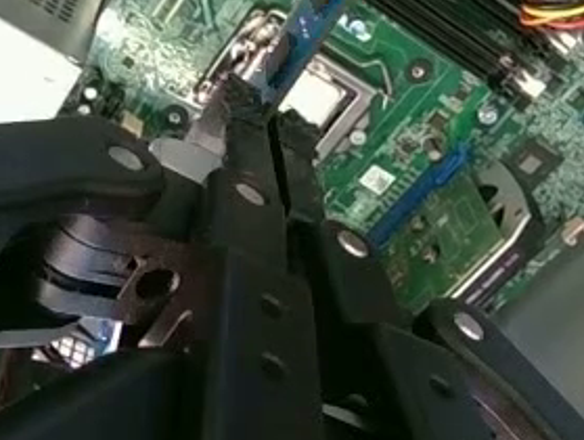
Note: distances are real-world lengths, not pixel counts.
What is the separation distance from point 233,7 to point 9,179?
0.838ft

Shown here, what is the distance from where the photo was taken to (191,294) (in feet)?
0.323

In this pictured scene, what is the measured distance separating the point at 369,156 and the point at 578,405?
0.452ft

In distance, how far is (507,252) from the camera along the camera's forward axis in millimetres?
325

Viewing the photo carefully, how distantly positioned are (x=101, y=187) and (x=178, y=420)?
0.036 meters

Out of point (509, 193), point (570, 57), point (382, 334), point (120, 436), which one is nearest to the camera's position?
point (120, 436)

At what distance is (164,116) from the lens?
359 millimetres

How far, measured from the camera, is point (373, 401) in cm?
9.5

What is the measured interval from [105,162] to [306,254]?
0.033m

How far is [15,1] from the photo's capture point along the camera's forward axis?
200mm

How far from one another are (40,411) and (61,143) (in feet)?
0.143

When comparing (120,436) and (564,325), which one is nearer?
(120,436)

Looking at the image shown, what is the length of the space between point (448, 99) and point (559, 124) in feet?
0.168

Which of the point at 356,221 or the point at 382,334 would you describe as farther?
the point at 356,221

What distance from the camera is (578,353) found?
0.382 meters

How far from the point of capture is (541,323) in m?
0.409

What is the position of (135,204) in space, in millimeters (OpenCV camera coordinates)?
(-21, -2, 108)

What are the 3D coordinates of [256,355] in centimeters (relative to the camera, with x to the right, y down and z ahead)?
(-0.4, 1.4, 8.4)

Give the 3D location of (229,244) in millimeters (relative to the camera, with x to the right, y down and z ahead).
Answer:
(-8, 3, 105)

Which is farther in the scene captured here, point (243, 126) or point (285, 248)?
point (243, 126)

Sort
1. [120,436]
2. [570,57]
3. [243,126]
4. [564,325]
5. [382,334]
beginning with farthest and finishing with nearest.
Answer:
[564,325], [570,57], [243,126], [382,334], [120,436]

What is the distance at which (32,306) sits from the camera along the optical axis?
0.362 ft

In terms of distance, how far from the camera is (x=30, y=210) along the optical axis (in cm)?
9.5
